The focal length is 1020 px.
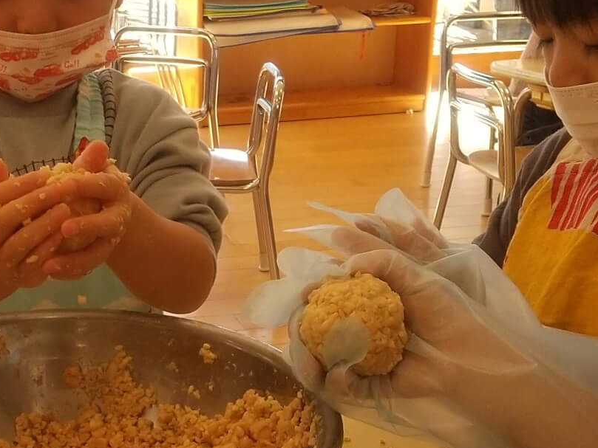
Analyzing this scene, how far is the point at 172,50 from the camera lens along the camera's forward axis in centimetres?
527

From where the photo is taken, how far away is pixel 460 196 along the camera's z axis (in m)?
4.49

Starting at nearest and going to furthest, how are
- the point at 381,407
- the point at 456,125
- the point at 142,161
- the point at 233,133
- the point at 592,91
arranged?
the point at 381,407, the point at 592,91, the point at 142,161, the point at 456,125, the point at 233,133

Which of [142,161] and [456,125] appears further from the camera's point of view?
[456,125]

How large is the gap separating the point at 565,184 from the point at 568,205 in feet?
0.10

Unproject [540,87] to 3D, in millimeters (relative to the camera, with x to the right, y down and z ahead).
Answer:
(710, -399, 3226)

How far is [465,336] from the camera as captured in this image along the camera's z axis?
85 cm

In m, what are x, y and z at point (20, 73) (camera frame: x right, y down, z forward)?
(-0.31, -0.17, 1.13)

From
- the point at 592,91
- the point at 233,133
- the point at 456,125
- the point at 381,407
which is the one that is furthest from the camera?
the point at 233,133

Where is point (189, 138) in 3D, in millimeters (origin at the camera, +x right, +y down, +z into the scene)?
(-135, -104, 1258)

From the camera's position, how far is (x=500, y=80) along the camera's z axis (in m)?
3.56

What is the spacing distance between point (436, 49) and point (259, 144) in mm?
3073

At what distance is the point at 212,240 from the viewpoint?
117cm

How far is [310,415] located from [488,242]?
1.57 feet

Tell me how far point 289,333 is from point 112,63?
1.75 ft

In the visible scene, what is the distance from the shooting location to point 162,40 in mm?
5704

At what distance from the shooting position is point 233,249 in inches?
145

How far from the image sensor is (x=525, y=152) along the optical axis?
138 inches

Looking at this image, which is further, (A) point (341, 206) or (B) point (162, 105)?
(A) point (341, 206)

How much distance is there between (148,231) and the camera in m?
1.04

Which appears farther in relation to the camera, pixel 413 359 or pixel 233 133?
pixel 233 133

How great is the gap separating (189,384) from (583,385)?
1.21ft

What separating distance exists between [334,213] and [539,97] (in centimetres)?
250
